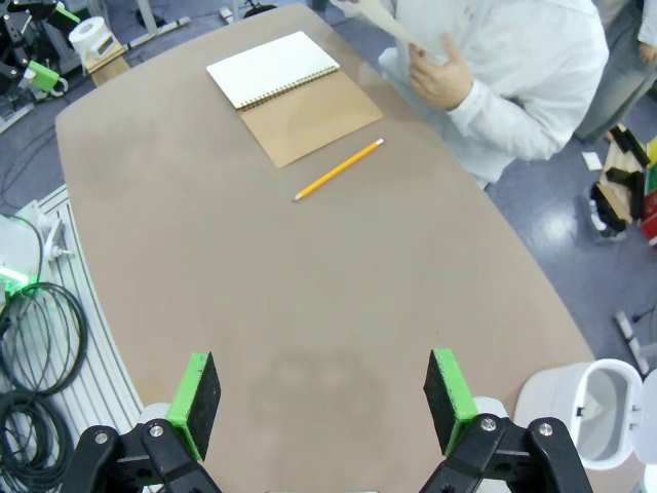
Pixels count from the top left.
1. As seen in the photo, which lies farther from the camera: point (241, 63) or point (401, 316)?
Point (241, 63) is farther.
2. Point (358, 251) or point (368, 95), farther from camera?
That would be point (368, 95).
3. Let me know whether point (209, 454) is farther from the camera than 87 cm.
No.
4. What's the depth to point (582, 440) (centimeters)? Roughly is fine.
Approximately 39 cm.
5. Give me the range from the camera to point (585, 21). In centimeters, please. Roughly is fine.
About 37 cm.
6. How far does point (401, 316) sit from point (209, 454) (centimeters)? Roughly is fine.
Looks like 31 cm.
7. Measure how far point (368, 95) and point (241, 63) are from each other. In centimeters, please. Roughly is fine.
The distance is about 24 cm.
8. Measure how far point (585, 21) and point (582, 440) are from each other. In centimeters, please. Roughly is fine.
They're about 60 cm apart.
